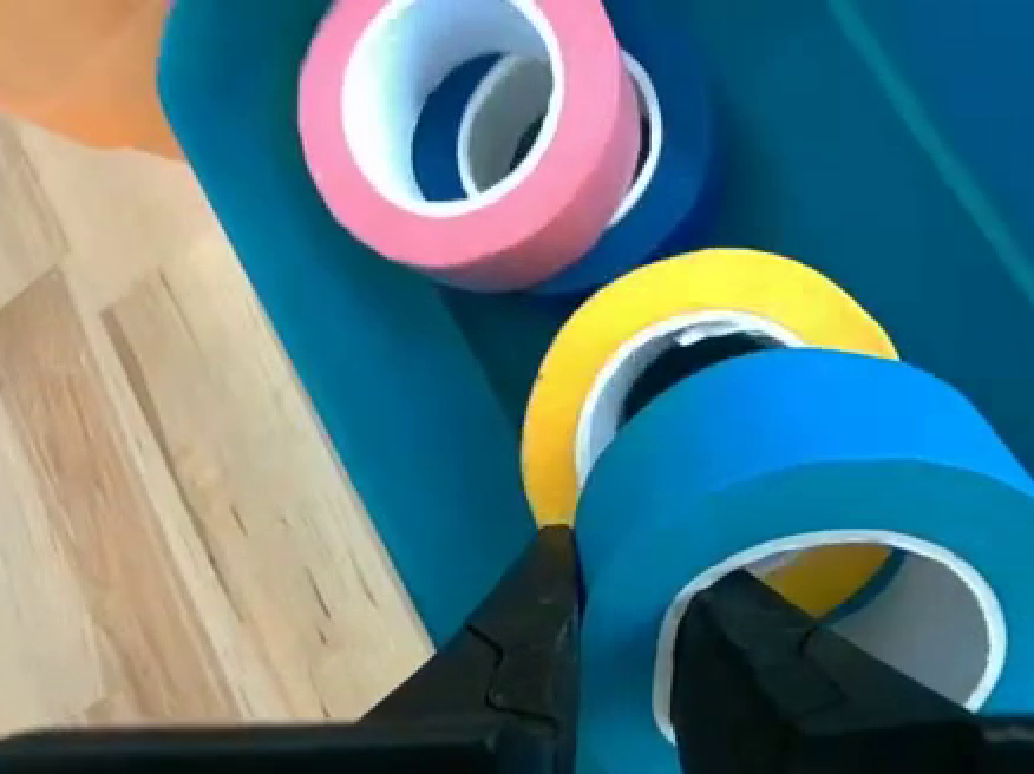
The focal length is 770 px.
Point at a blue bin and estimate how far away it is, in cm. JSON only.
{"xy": [1013, 156], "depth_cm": 15.1}
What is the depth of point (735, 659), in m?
0.070
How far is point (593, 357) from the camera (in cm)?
12.0
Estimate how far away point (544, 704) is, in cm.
6.1
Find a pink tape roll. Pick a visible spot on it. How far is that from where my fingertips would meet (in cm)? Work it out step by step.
Where the fingertips would meet: pixel (623, 555), depth ≈ 10.9 cm
Pink tape roll: pixel (494, 239), depth ≈ 12.4 cm
Forward = object depth - fingertip depth = 12.4 - 10.9 = 1.5 cm
Right of the fingertips ≈ -1.9 cm
Down from the fingertips ≈ -4.8 cm
Straight-line distance = sqrt(forward^2 + right^2 + down^2) = sqrt(1.5^2 + (-1.9)^2 + (-4.8)^2) = 5.4 cm
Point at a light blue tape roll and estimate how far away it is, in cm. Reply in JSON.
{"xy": [766, 463], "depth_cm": 7.4}
